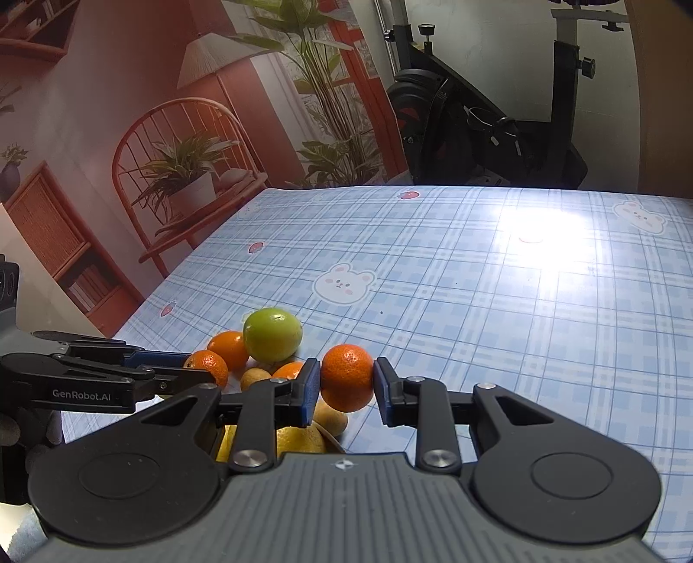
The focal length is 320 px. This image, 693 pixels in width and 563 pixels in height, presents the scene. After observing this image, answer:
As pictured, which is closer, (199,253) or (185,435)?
(185,435)

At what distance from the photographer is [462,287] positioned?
26.0cm

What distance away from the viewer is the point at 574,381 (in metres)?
0.162

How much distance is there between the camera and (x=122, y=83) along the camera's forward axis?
1.961 ft

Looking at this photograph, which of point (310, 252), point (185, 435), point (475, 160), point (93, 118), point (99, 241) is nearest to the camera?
point (185, 435)

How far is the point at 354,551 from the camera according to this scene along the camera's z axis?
35 millimetres

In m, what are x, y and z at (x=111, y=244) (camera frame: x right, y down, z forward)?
(-0.692, -0.124, 0.773)

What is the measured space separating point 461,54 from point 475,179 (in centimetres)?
54.0

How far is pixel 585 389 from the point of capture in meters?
0.154

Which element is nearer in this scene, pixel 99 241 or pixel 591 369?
pixel 591 369

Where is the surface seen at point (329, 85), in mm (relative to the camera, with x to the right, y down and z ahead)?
(-48, -650, 906)

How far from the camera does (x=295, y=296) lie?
33.6 cm

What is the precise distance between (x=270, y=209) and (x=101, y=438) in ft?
1.758

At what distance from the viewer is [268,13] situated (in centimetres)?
70.0

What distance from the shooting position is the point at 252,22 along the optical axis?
69.6cm

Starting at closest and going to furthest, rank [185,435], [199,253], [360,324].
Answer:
[185,435]
[360,324]
[199,253]

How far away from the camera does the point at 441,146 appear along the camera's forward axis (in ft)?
3.589

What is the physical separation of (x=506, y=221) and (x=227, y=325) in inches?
12.66

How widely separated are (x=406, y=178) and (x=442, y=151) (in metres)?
0.187

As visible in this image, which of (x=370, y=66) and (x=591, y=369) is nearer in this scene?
(x=591, y=369)

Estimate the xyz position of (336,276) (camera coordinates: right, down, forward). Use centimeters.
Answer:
(-0.8, -1.1, 33.7)

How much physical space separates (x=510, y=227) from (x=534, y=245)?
0.039 metres

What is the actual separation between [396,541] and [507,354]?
19.3cm
